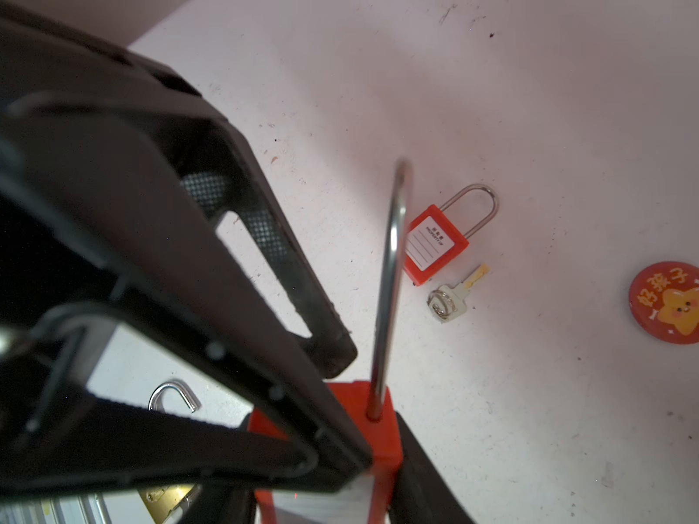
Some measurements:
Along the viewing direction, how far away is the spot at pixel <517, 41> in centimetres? 26.6cm
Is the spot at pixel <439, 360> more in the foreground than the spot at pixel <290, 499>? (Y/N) N
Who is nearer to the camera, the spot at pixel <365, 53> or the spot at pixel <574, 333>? The spot at pixel <574, 333>
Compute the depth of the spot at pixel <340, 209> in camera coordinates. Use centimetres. 26.0cm
